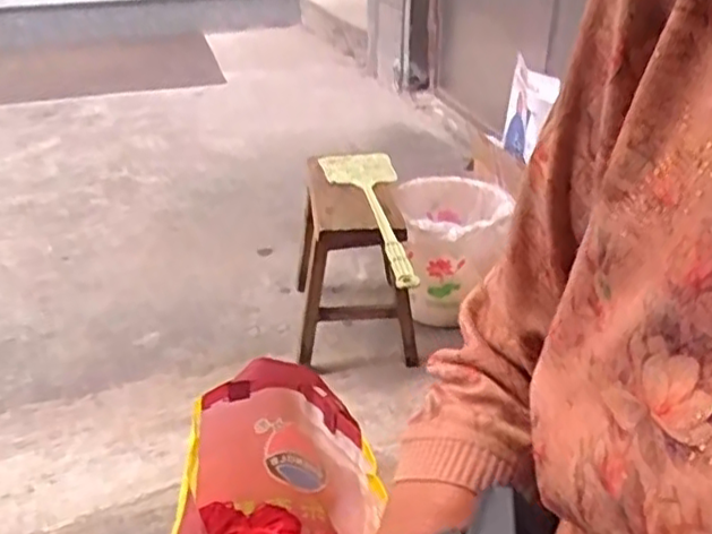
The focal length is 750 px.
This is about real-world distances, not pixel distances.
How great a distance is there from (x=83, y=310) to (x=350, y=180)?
0.60 meters

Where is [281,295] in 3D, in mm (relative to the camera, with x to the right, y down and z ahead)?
(-148, 57, 1479)

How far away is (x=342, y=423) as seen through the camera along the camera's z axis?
0.75 m

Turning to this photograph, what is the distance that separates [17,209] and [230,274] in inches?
25.30

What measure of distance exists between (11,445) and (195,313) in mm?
388

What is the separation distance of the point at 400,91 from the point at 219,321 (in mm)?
1158

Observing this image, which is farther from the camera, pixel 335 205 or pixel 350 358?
pixel 350 358

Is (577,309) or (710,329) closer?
(710,329)

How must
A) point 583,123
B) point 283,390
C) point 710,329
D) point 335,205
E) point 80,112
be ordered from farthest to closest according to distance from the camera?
point 80,112 → point 335,205 → point 283,390 → point 583,123 → point 710,329

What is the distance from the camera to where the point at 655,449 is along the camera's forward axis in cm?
22.9

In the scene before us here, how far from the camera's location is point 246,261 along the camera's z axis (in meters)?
1.57

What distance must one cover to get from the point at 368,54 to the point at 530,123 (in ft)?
3.90

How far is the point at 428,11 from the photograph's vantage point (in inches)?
86.48

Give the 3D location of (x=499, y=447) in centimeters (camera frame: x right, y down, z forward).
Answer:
(6.7, 8.4, 34.7)

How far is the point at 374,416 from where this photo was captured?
119.9cm

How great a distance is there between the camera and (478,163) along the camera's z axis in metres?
1.48

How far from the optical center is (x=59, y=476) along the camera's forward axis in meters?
1.10

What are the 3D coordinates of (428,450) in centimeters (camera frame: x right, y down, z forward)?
(3.5, 8.8, 36.0)

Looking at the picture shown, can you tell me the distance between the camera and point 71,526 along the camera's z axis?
1.01 metres

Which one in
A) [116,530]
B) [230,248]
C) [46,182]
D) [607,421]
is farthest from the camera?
[46,182]

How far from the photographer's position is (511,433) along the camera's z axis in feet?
1.15

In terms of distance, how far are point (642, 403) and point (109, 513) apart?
95.2cm
